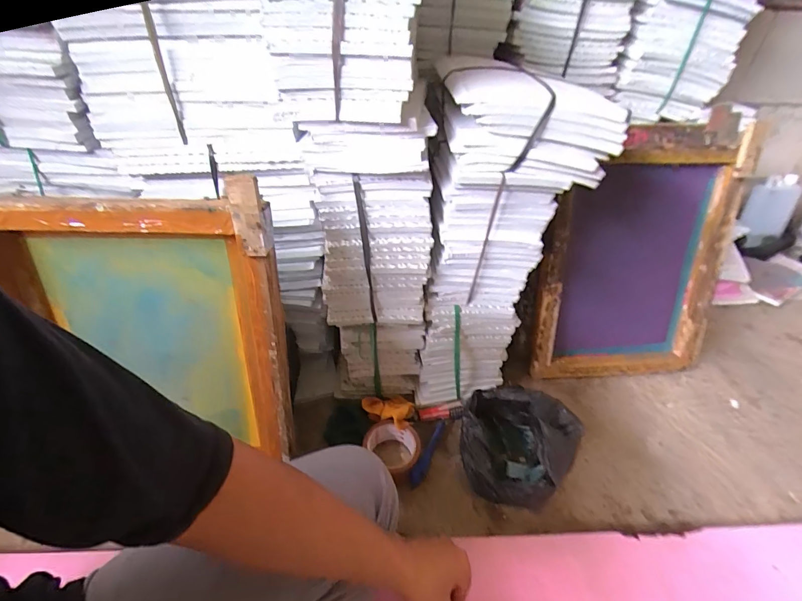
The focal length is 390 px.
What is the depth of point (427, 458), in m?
0.711
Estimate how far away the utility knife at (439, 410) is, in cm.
76.6
